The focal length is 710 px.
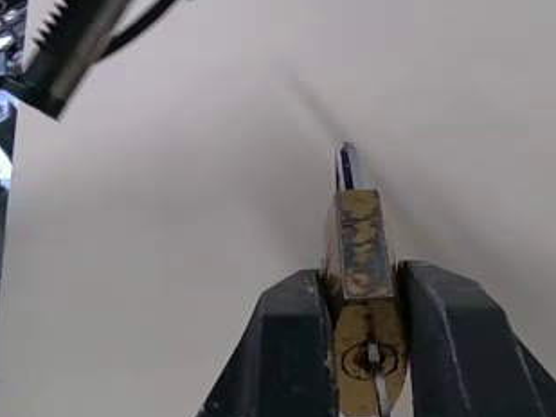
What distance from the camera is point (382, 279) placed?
0.095 metres

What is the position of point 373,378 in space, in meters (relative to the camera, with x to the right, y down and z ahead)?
(0.013, 0.023, 0.095)

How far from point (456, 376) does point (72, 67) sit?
11.4 centimetres

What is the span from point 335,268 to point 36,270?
25.7 cm

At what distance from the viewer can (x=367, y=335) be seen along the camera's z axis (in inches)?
3.68

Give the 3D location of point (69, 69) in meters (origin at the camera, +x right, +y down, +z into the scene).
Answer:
(-0.044, -0.030, 0.153)

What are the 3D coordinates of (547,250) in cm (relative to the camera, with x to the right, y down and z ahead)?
(8.9, 1.4, 23.0)

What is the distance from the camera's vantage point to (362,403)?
0.097 meters

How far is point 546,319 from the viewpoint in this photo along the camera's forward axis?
21.1cm

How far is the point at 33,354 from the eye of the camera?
28.6 centimetres

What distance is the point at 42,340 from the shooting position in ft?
0.953

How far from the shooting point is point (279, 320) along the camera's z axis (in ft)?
0.254

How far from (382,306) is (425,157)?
20.2 centimetres

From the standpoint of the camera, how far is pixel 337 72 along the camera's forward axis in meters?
0.358

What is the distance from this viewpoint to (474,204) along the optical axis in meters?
0.258
